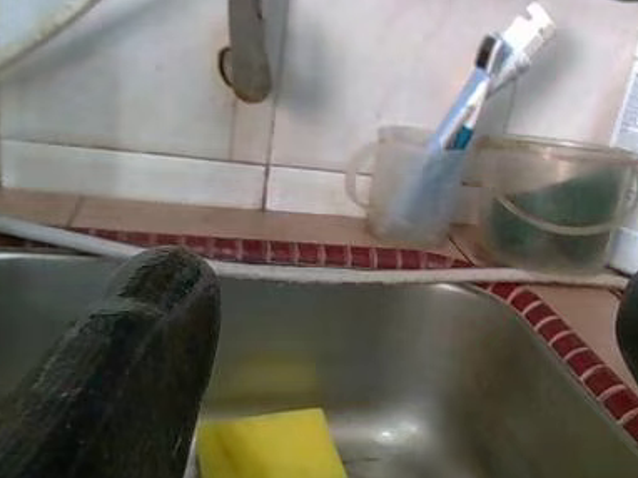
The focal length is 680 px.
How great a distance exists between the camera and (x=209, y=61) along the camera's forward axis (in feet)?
1.58

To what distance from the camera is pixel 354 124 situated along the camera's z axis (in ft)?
1.71

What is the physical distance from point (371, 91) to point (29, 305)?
0.28m

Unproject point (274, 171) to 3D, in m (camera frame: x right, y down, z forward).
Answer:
(-0.034, -0.052, 0.522)

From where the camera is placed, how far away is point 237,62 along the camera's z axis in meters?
0.42

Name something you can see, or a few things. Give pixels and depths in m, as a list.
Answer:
- yellow sponge [271,457]: 0.462 m

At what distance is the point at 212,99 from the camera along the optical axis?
0.49 meters

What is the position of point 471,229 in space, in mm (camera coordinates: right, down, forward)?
(113, -7, 493)

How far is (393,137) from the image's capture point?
494 millimetres

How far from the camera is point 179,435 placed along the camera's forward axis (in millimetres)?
88

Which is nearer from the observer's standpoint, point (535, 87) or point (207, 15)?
point (207, 15)

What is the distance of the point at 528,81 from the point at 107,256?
344 millimetres

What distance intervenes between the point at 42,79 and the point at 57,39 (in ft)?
0.10

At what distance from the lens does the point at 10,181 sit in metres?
0.49

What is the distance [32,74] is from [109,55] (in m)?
0.05

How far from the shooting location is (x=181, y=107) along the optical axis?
493mm

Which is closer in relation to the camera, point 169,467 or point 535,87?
point 169,467

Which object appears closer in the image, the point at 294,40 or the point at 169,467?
the point at 169,467
